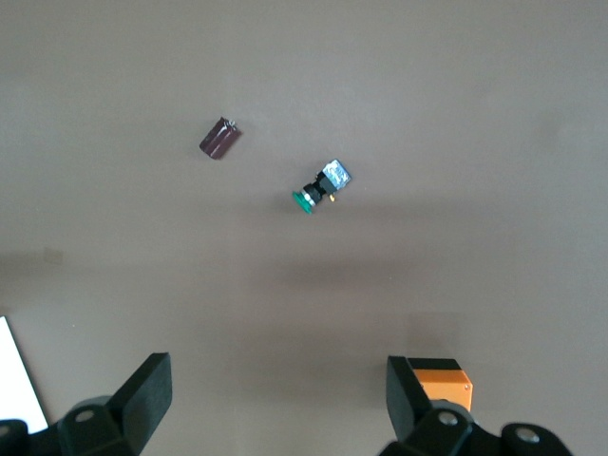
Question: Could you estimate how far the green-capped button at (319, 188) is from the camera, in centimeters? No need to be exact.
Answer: 49 centimeters.

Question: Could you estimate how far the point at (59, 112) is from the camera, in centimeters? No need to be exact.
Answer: 51 centimeters.

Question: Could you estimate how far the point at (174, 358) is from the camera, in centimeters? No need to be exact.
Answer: 58 centimeters.

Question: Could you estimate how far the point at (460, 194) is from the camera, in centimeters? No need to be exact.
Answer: 51 centimeters.

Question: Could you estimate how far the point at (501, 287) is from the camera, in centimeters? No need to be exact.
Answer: 53 centimeters.

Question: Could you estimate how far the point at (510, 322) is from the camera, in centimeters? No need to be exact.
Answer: 54 centimeters.

